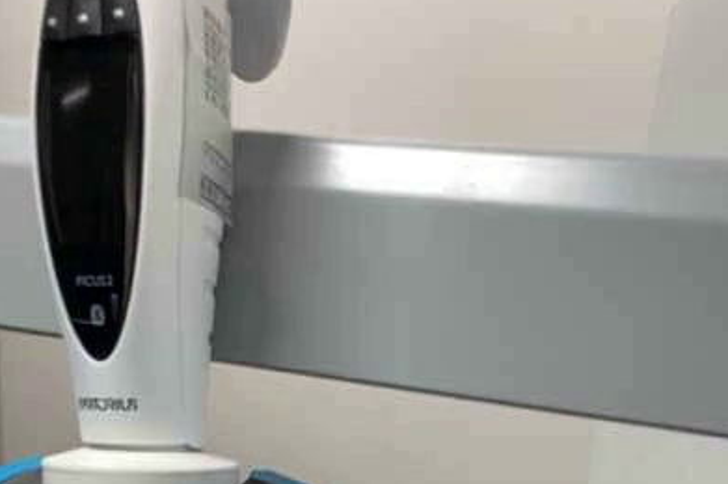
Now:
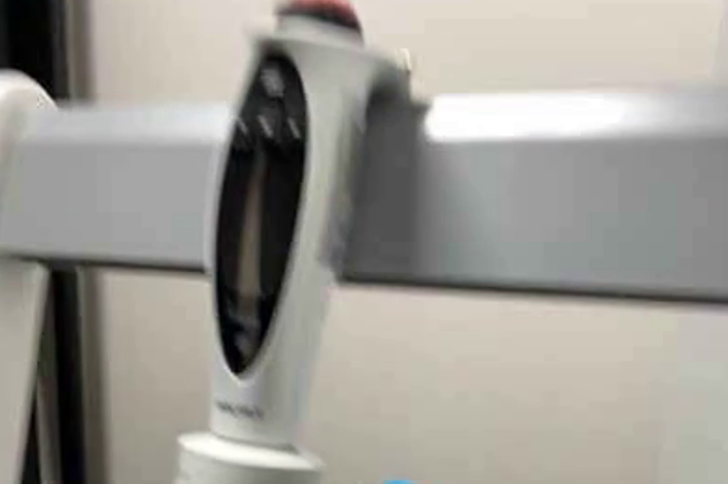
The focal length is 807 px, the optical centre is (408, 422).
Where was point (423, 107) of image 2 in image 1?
[314, 145]
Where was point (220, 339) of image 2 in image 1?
moved
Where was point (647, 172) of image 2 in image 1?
[589, 255]
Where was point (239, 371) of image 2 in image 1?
moved
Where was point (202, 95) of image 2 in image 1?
hidden
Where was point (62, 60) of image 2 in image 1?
out of view
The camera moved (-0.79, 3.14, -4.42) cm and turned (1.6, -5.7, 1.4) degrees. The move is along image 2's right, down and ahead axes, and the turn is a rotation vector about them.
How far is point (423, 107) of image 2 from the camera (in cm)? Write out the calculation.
Match in image 1: (314, 145)
Lens distortion: small
Corrected for the turn = (314, 145) rotated by (-1.6, 5.7, -1.4) degrees = (389, 173)
Disparity in y = 173 - 107 = 66 px
Pixels from centre = 173 - 422 = -249 px
Depth = (focal length · move down - pixels from centre · move ahead) / disparity = (807 · 3.14 - (-249) · (-4.42)) / 66 = (2533.98 - 1100.58) / 66 = 1433.4 / 66 = 21.7 cm
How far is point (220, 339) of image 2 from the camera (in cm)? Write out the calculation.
Match in image 1: it moved, so can't triangulate
Depth ≈ 21.8 cm
